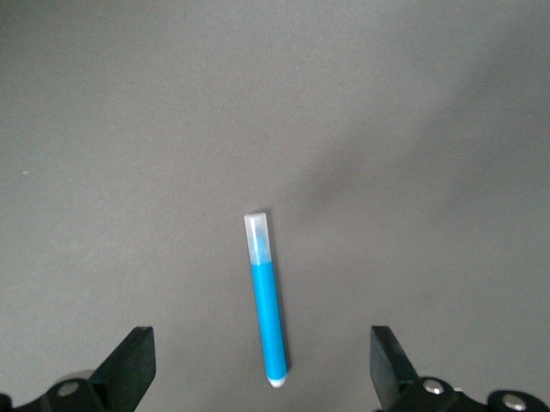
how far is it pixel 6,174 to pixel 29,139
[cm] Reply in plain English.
approx 3.0 cm
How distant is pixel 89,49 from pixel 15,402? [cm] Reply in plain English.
Straight line: 27.3 cm.
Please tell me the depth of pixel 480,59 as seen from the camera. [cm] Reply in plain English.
I'd say 24.6 cm.
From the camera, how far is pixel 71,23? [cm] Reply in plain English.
It's roughly 24.2 cm from the lens.
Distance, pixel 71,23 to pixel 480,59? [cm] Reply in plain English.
Close to 27.3 cm.
